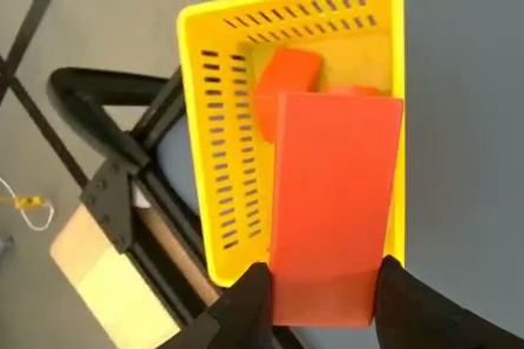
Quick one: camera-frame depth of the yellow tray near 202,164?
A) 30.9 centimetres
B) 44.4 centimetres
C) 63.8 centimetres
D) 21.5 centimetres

D

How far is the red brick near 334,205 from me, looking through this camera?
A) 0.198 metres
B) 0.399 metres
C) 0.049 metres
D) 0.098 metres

D

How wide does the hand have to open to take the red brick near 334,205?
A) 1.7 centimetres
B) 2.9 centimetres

B

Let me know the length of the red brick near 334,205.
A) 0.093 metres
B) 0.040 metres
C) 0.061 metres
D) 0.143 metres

C

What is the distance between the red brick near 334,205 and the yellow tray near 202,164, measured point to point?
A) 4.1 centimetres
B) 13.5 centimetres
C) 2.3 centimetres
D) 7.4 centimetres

B

